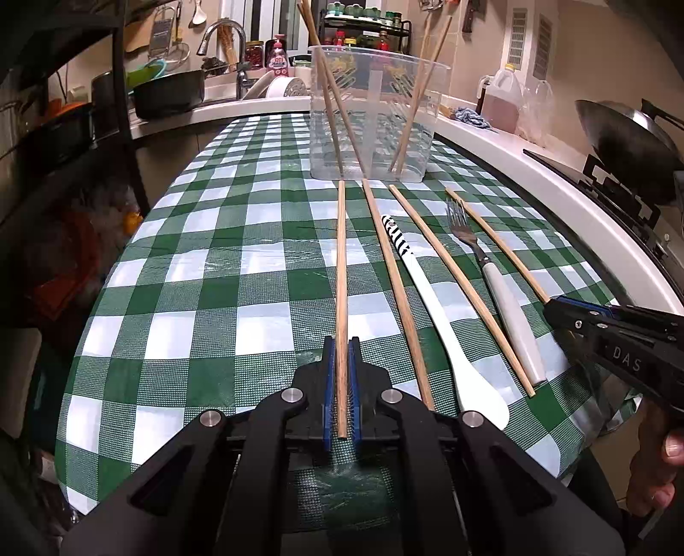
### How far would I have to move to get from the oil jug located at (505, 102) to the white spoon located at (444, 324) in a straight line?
861 millimetres

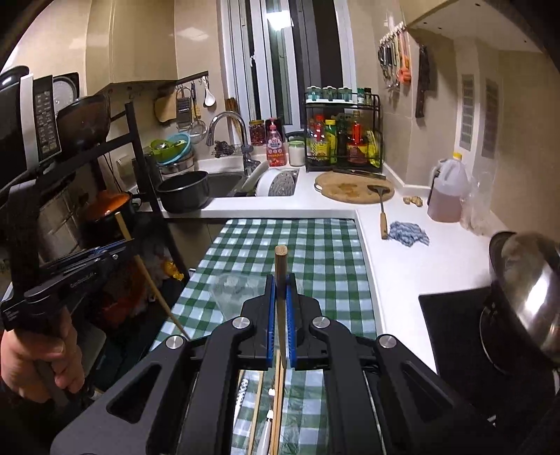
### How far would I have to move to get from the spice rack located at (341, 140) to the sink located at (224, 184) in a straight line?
658 millimetres

